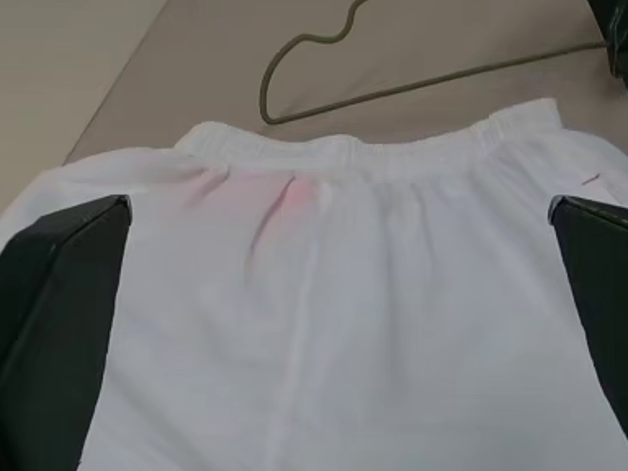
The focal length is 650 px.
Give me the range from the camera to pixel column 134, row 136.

approx. 45.8 cm

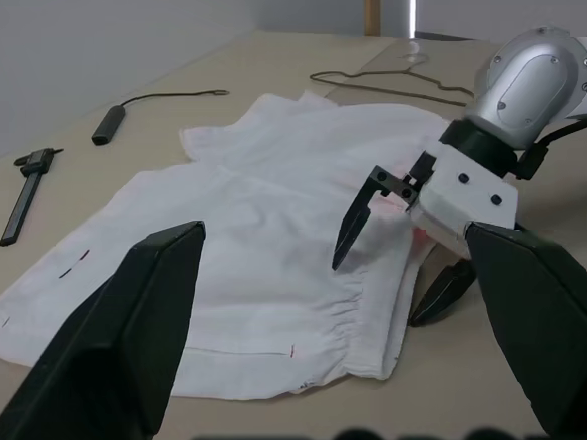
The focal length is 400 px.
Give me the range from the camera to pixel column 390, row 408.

approx. 23.8 cm

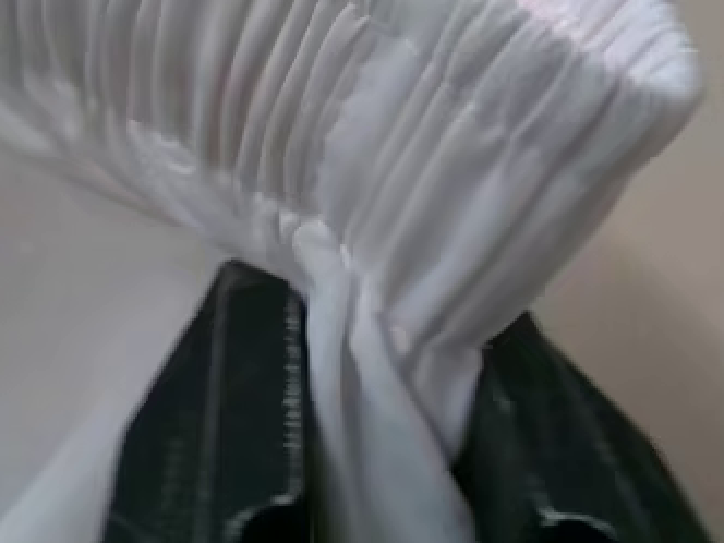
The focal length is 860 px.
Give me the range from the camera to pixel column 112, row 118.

approx. 7.6 cm

